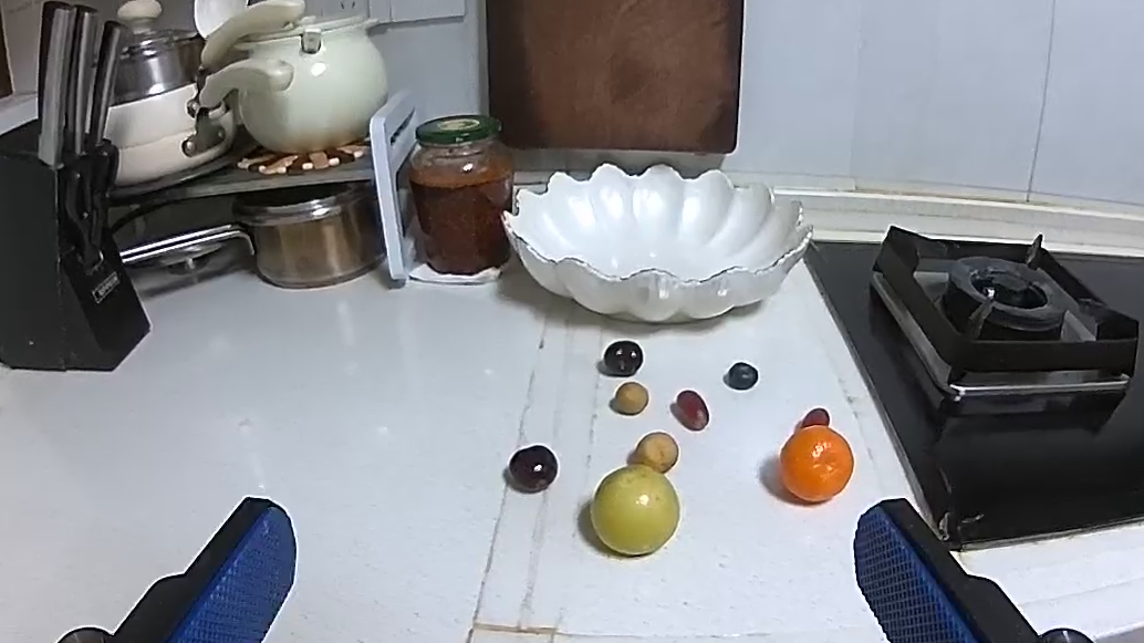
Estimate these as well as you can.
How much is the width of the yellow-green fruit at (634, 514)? 46mm.
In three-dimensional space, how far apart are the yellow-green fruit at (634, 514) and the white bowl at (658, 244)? 406mm.
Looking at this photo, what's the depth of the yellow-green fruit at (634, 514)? 337mm.
